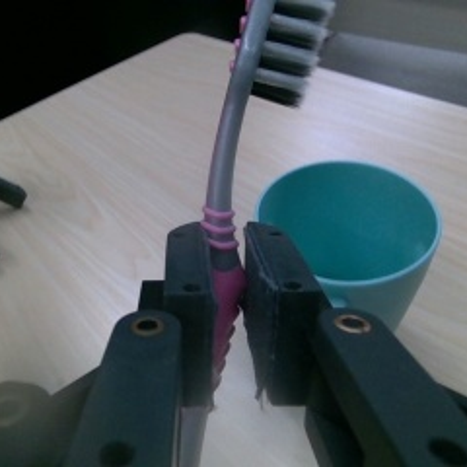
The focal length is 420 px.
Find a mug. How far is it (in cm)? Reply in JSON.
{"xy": [347, 228], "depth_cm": 25.8}
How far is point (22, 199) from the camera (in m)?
0.41
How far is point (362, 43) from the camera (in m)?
1.71
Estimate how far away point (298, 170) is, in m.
0.24
